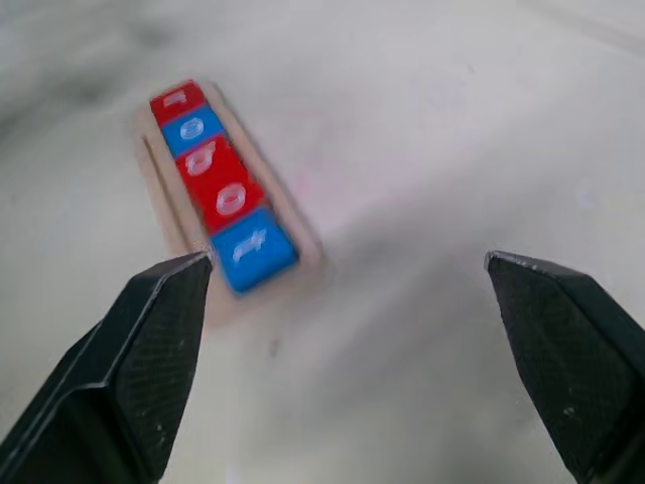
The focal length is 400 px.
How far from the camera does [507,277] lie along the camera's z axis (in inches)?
3.70

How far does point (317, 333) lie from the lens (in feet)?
0.527

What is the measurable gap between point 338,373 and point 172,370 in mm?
86

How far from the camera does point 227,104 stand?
25.3 cm

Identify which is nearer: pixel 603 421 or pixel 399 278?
pixel 603 421

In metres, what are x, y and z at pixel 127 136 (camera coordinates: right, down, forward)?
(-0.122, -0.068, 0.254)

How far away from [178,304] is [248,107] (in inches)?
7.70

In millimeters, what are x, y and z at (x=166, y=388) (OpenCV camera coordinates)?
(-27, 27, 71)

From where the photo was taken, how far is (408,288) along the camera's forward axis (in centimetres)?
16.1

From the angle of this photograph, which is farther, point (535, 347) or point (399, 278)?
point (399, 278)

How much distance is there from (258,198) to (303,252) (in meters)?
0.040

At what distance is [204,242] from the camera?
0.642 feet

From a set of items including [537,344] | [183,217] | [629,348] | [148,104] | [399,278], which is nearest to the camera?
[629,348]

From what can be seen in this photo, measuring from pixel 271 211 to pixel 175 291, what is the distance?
121mm

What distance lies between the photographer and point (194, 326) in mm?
88

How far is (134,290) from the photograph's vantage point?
0.072 metres

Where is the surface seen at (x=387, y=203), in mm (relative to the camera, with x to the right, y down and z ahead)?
(33, -18, 189)

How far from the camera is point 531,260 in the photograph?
0.089 meters

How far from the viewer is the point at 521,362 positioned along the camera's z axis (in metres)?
0.087

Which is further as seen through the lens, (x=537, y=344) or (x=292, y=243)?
(x=292, y=243)

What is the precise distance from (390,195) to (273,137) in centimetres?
8.1

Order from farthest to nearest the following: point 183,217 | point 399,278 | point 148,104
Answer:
point 148,104 > point 183,217 > point 399,278

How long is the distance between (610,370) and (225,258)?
0.502 ft
